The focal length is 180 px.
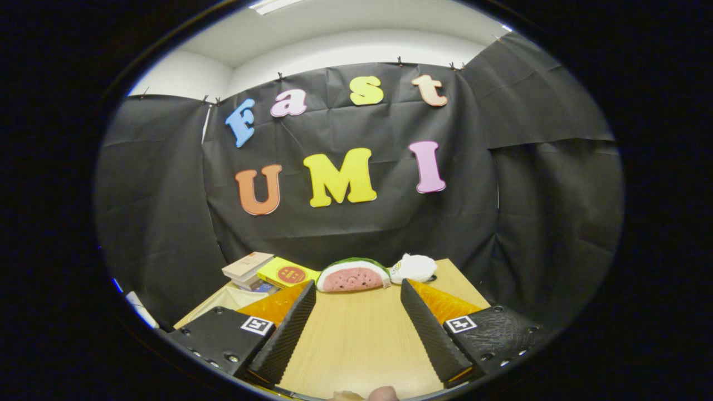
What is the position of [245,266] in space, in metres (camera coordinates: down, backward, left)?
(0.349, -0.682, 0.562)

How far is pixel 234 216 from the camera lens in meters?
0.921

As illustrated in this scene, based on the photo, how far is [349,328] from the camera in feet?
1.400

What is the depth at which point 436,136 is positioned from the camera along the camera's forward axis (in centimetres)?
84.5

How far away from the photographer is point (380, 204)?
90.6cm

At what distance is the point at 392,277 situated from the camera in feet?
2.173

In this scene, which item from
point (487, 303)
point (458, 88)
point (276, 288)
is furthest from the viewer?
point (458, 88)

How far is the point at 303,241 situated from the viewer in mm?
935

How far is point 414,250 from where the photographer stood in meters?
0.932

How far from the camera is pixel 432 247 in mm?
928

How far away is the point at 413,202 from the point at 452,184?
0.258 m

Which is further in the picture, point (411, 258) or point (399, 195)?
point (399, 195)

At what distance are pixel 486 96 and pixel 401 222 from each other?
3.360 ft

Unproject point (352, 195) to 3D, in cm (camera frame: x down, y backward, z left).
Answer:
(-4.9, -91.4, 4.6)

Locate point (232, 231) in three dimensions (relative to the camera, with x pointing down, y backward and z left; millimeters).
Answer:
(205, -919, 831)

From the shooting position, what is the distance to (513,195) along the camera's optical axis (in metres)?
0.716

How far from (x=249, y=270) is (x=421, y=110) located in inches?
50.74

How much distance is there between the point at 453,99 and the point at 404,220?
88.9cm

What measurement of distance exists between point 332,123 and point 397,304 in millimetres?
1011

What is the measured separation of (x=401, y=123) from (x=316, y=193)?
62.7 cm

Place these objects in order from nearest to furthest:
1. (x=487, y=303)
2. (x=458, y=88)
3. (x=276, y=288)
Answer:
(x=487, y=303)
(x=276, y=288)
(x=458, y=88)

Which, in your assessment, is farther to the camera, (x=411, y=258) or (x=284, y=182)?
(x=284, y=182)
